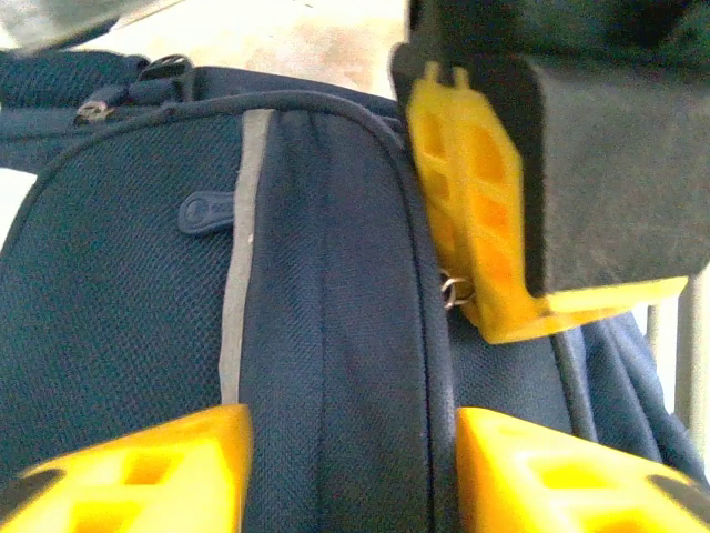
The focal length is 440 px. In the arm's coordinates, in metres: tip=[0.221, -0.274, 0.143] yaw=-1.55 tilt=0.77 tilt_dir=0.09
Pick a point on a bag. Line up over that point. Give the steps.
Bag: at (237, 239)
Where the gripper would land: (352, 428)
Error right in the image ~ -0.031 m
Error up in the image ~ 0.047 m
Image right, in the arm's axes = (cos(yaw), sin(yaw)) = (cos(-1.55), sin(-1.55)) = (0.021, -1.000)
Image up, in the arm's axes = (-sin(yaw), cos(yaw)) = (1.000, 0.021)
Move = error right * image right + error up * image up = -0.031 * (0.021, -1.000) + 0.047 * (1.000, 0.021) = (0.046, 0.032) m
Target = tip + move = (0.221, -0.274) + (0.046, 0.032) = (0.267, -0.242) m
Length of the move = sqrt(0.046**2 + 0.032**2) = 0.056 m
Lined up already (within 0.02 m)? 0.056 >= 0.02, so no
